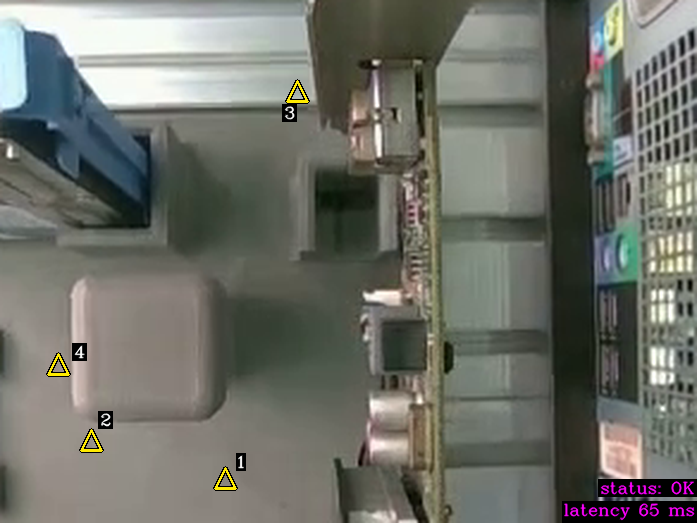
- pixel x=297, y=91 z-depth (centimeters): 33.7
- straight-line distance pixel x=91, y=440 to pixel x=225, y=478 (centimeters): 4.8
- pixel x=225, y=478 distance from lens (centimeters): 32.2
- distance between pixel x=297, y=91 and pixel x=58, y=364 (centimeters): 12.6
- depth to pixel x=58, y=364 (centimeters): 32.1
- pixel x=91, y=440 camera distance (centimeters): 32.0
